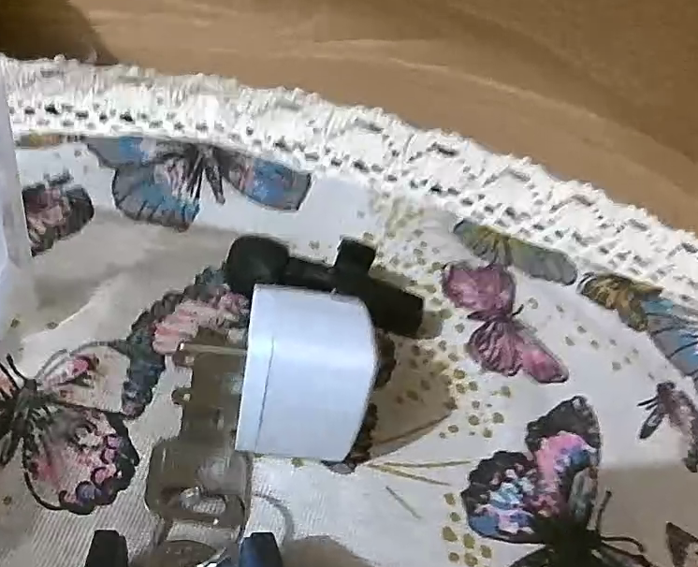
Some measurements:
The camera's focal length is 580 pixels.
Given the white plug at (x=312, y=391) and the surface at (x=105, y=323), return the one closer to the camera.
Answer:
the white plug at (x=312, y=391)
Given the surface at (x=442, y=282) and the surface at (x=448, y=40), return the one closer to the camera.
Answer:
the surface at (x=442, y=282)
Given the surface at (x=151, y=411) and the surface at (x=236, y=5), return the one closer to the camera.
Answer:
the surface at (x=151, y=411)
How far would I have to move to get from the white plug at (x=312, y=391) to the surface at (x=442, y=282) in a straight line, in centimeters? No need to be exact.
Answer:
9 cm
